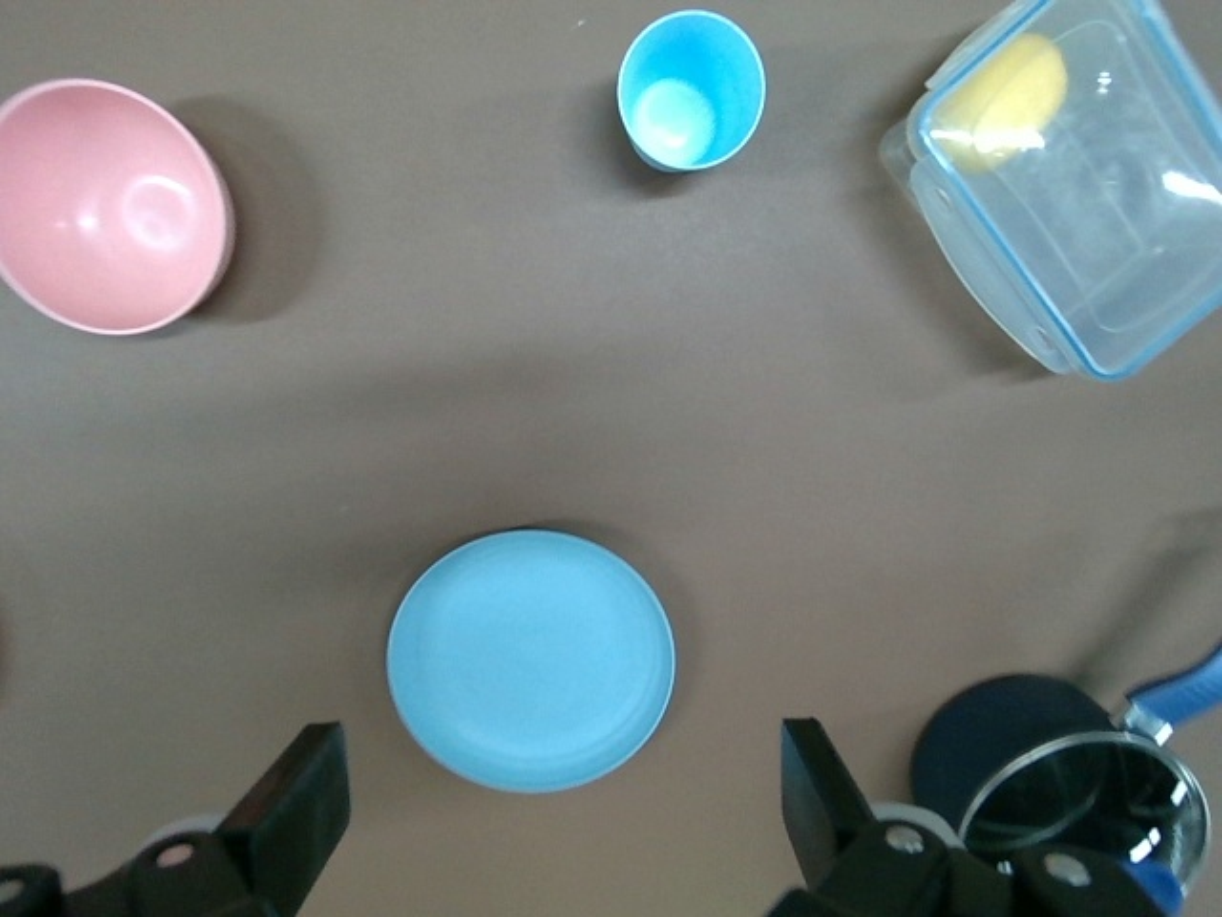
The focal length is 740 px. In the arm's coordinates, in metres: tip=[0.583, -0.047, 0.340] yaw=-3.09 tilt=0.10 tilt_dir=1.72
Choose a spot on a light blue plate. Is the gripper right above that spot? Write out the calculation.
Light blue plate: pixel (531, 644)
Spot straight below the gripper: (588, 438)
Offset right in the picture ≈ -0.045 m
Offset up in the picture ≈ -0.149 m
Picture right, in the arm's axes = (cos(yaw), sin(yaw)) = (cos(-3.09), sin(-3.09)) = (-0.999, -0.052)
Picture up, in the arm's axes = (-sin(yaw), cos(yaw)) = (0.052, -0.999)
Move = offset right × picture right + offset up × picture up = -0.045 × (-0.999, -0.052) + (-0.149) × (0.052, -0.999) = (0.037, 0.151) m
Goal = tip + move = (0.583, -0.047) + (0.037, 0.151) = (0.620, 0.104) m
Distance to move = √(0.037² + 0.151²) = 0.155 m
Lined up (within 0.02 m)? 0.155 ≥ 0.02, so no
